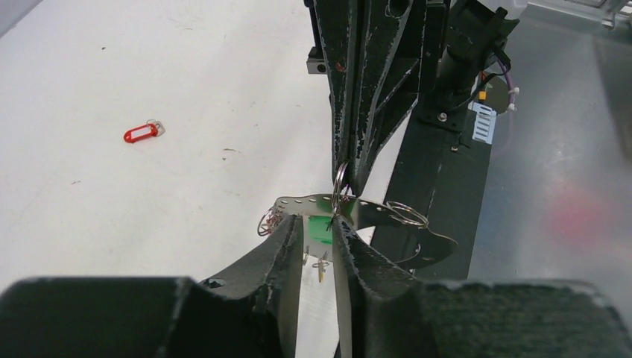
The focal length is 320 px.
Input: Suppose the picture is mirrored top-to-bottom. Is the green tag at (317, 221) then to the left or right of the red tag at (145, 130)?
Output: right
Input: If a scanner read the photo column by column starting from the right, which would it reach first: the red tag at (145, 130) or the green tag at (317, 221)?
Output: the green tag
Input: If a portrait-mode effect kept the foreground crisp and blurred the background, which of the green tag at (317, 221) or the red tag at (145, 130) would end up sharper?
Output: the green tag
